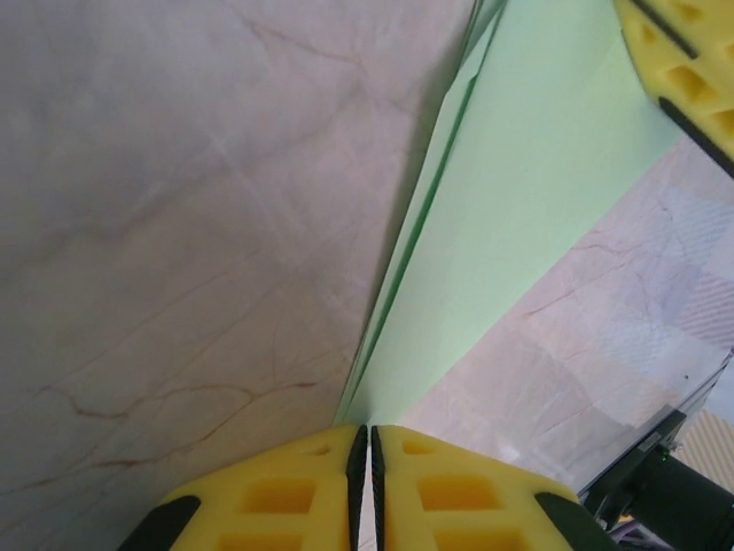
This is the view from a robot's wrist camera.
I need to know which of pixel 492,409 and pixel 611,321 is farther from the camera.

pixel 611,321

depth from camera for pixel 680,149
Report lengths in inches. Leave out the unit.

5.6

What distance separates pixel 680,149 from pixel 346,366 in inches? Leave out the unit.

5.3

